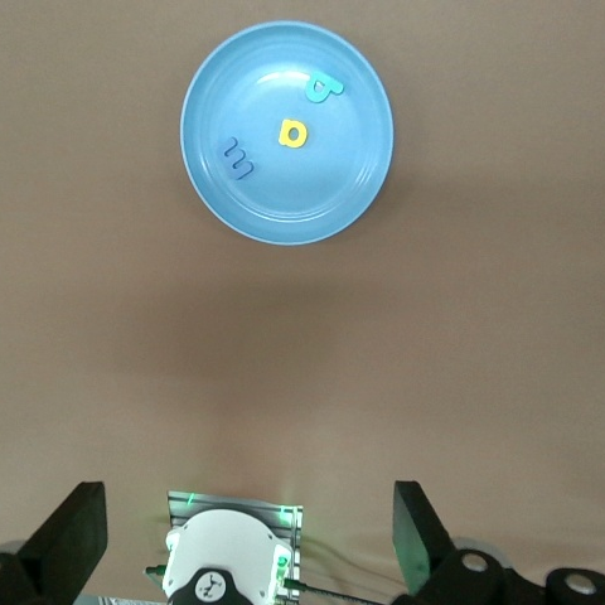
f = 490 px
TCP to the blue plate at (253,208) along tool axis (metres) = 0.342
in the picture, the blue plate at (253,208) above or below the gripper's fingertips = above
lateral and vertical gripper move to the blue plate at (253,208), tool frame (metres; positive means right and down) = (-0.019, -0.133)
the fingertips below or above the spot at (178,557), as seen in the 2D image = above
